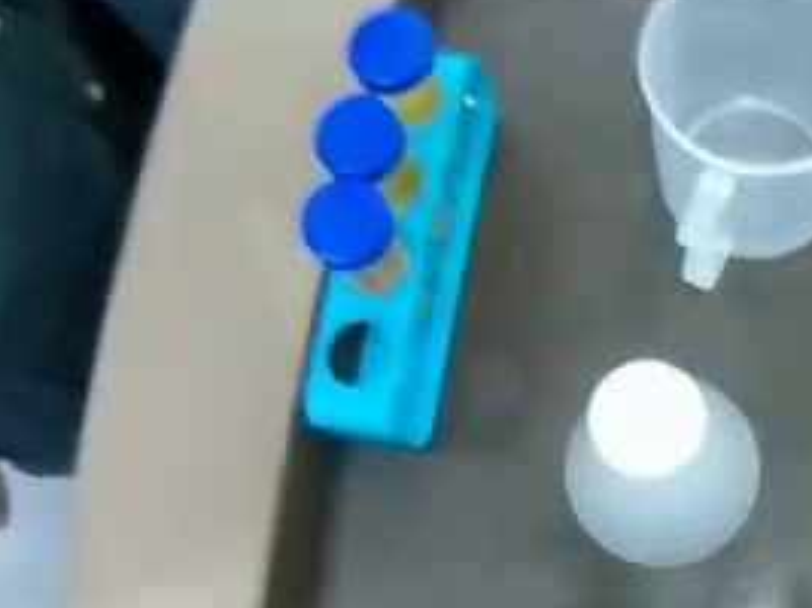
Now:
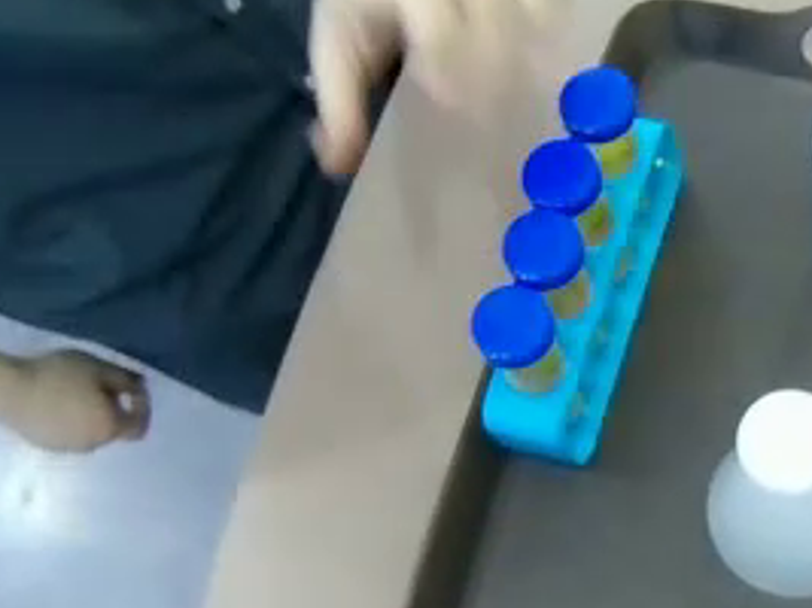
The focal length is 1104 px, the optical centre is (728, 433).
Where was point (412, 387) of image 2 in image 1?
[230, 382]
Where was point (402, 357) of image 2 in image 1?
[216, 349]
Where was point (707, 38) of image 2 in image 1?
out of view
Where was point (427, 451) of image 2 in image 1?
[255, 451]
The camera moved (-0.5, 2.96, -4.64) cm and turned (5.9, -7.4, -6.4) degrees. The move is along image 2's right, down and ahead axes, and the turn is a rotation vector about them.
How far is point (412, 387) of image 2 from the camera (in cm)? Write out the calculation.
Match in image 1: (230, 382)
Lens distortion: too large to triangulate
Estimated depth ~ 57.3 cm
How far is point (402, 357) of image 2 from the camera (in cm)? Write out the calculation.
Match in image 1: (216, 349)
Lens distortion: too large to triangulate
Estimated depth ~ 57.7 cm
